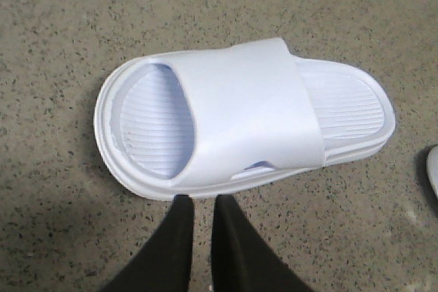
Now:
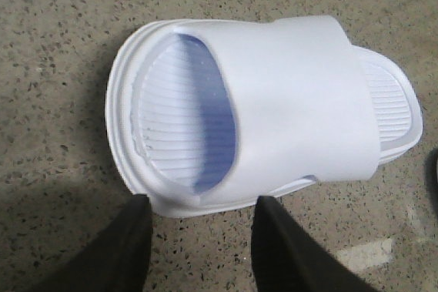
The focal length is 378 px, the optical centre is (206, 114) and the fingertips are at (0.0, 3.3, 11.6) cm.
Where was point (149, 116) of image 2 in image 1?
[130, 124]
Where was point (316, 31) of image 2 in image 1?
[263, 49]
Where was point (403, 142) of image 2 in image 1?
[373, 138]
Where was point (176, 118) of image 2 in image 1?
[154, 126]
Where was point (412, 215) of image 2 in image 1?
[401, 206]
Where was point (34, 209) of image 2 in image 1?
[48, 196]
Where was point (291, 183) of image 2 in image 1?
[250, 171]
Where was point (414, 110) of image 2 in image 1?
[386, 110]
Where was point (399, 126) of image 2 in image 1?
[370, 125]
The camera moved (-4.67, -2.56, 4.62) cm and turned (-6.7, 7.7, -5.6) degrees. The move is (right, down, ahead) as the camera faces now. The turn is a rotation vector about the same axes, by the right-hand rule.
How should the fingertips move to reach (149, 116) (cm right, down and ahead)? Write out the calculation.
Match in image 1: (130, 124)
Lens distortion: small
With the camera's turn undone = (130, 124) rotated by (6.7, -7.7, 5.6) degrees = (76, 69)
Parallax in x = 76 - 149 = -73 px
Pixels from centre = 76 - 206 = -130 px
Depth = (focal length * move right - pixels from centre * move ahead) / parallax = (378 * (-4.67) - (-130) * 4.62) / (-73) = (-1765.26 - (-600.6)) / (-73) = -1164.66 / (-73) = 16.0 cm
Right of the camera = (x - centre x) * depth / focal length = (149 - 206) * 16.0 / 378 = -2.4 cm
Down from the camera = (y - centre y) * depth / focal length = (116 - 114) * 16.0 / 378 = 0.1 cm
From the fingertips = (right, down, depth) - fingertips = (-2.4, 0.1, 16.0) - (0.0, 3.3, 11.6) = (-2.4, -3.2, 4.4) cm
Between the fingers? no
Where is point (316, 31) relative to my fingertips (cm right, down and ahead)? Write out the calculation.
Match in image 1: (263, 49)
Lens distortion: small
With the camera's turn undone = (263, 49) rotated by (6.7, -7.7, 5.6) degrees = (221, 7)
Parallax in x = 221 - 316 = -95 px
Pixels from centre = 221 - 206 = 15 px
Depth = (focal length * move right - pixels from centre * move ahead) / parallax = (378 * (-4.67) - 15 * 4.62) / (-95) = (-1765.26 - 69.3) / (-95) = -1834.56 / (-95) = 19.3 cm
Right of the camera = (x - centre x) * depth / focal length = (316 - 206) * 19.3 / 378 = 5.6 cm
Down from the camera = (y - centre y) * depth / focal length = (31 - 114) * 19.3 / 378 = -4.2 cm
From the fingertips = (right, down, depth) - fingertips = (5.6, -4.2, 19.3) - (0.0, 3.3, 11.6) = (5.6, -7.5, 7.7) cm
Between the fingers? no
